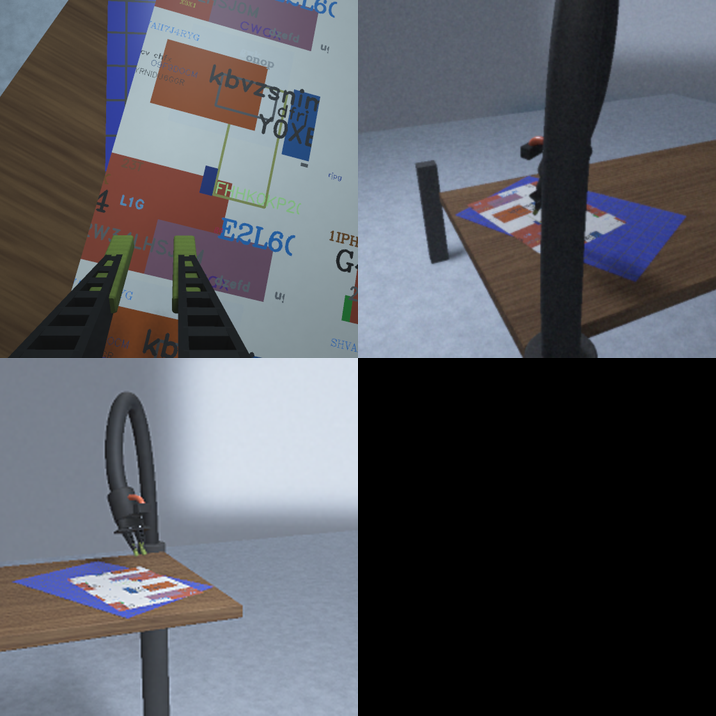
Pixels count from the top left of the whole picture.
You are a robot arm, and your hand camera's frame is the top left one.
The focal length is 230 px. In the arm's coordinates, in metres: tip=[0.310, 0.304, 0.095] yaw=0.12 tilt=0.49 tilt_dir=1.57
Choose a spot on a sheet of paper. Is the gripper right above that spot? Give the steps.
Sheet of paper: at (240, 176)
Where the gripper would land: (156, 229)
Gap right in the picture ~ 0.058 m
Gap up in the picture ~ 0.037 m
Picture right, in the arm's axes = (cos(yaw), sin(yaw)) = (cos(0.12), sin(0.12)) = (0.993, 0.120)
Picture up, in the arm's axes = (-sin(yaw), cos(yaw)) = (-0.120, 0.993)
Move = gap right * picture right + gap up * picture up = 0.058 * (0.993, 0.120) + 0.037 * (-0.120, 0.993) = (0.053, 0.044) m
New position = tip + move = (0.310, 0.304) + (0.053, 0.044) = (0.363, 0.348) m
Length of the move = sqrt(0.053**2 + 0.044**2) = 0.069 m
Lined up (within 0.02 m)? 0.069 >= 0.02, so no
